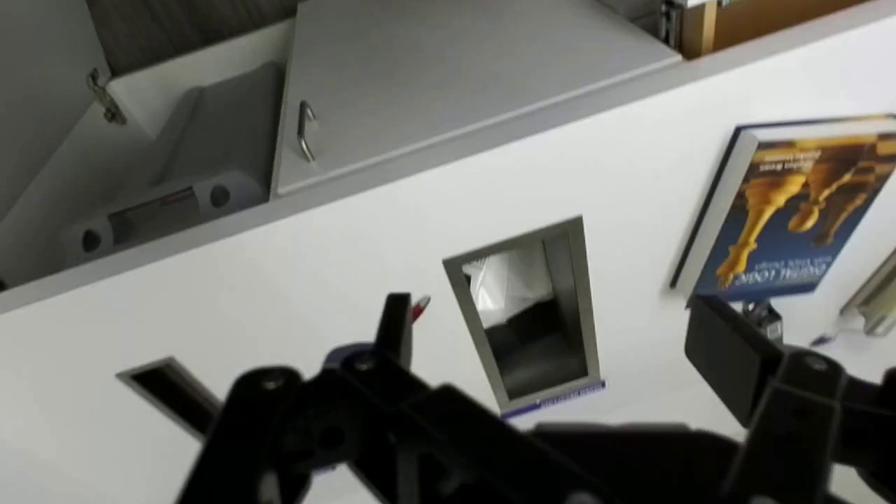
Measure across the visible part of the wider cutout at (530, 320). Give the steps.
Actual size ~ 16.7 cm
Edge pixels: (472, 340), (591, 301)
Apparent size = sqrt((591 - 472)**2 + (340 - 301)**2) = 125 px
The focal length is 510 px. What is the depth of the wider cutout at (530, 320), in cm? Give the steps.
Depth = focal length * actual size / apparent size = 510 * 16.7 / 125 = 68.1 cm
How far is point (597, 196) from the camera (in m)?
0.561
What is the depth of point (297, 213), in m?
0.510
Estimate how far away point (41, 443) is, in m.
0.653
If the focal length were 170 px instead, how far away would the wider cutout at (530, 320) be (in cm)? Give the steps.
Depth = focal length * actual size / apparent size = 170 * 16.7 / 125 = 22.7 cm
